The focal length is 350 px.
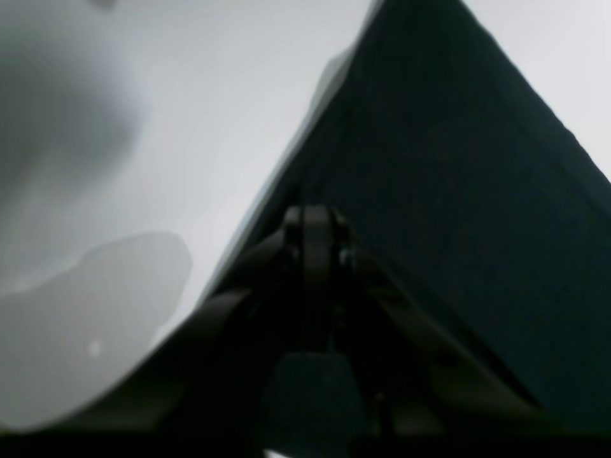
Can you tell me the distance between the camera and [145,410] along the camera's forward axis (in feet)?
0.168

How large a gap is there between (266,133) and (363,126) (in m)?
0.057

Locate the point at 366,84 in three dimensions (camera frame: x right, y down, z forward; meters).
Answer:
(0.036, -0.086, 0.205)

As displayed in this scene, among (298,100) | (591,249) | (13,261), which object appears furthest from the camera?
(591,249)

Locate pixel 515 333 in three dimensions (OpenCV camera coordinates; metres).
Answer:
(0.154, 0.076, 0.248)

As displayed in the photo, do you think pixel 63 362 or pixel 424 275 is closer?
pixel 63 362

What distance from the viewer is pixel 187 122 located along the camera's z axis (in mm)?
178

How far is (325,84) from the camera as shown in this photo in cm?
20.9

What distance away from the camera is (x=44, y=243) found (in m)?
0.151

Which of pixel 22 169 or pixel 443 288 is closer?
pixel 22 169

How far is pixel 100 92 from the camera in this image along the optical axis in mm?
165

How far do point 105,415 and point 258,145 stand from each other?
0.158 meters

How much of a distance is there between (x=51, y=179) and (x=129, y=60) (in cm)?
6.8

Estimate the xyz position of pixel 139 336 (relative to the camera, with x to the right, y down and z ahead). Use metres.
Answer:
(-0.077, 0.050, 0.161)

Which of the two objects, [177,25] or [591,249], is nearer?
[177,25]

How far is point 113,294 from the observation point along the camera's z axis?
159mm

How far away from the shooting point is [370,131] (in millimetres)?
206

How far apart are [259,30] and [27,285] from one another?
172 mm

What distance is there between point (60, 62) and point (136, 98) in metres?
0.034

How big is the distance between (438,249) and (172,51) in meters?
0.192

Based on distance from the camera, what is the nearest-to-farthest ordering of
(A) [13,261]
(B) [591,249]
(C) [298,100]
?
1. (A) [13,261]
2. (C) [298,100]
3. (B) [591,249]

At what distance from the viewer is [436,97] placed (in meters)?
0.225

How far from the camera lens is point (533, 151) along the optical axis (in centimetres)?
25.5
